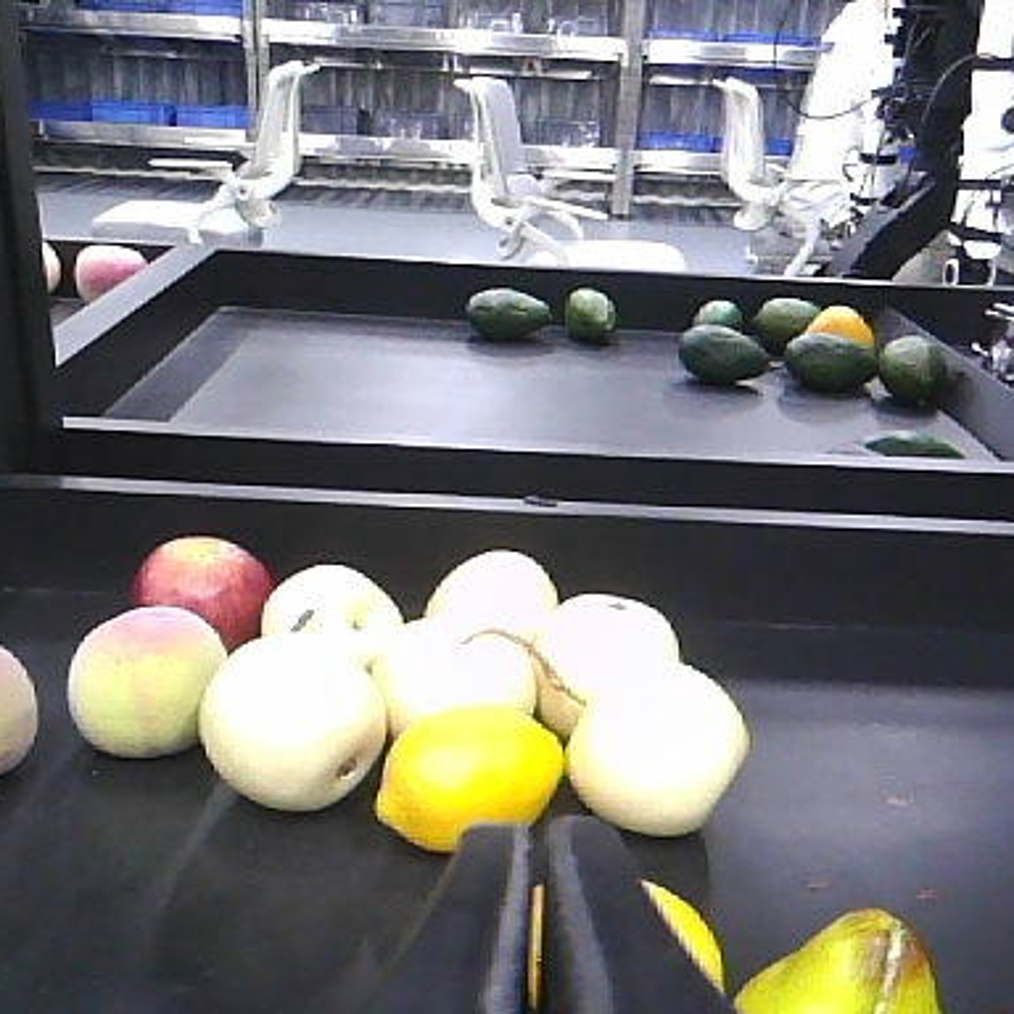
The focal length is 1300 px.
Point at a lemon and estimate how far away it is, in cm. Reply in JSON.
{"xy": [473, 764], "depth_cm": 57.5}
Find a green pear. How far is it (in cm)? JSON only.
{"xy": [862, 983], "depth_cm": 41.7}
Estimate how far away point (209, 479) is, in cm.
91.8
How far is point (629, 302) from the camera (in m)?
1.566
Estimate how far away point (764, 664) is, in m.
0.791
